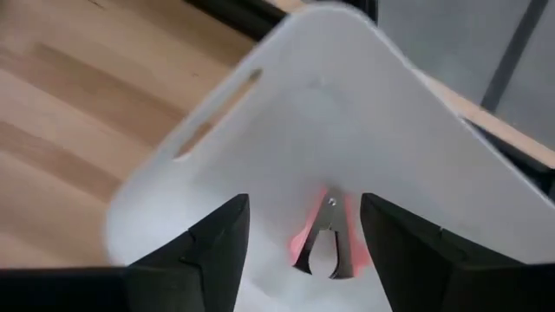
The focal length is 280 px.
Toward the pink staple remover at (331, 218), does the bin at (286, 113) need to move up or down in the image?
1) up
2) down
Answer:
2
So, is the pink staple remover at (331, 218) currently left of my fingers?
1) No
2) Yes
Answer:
1
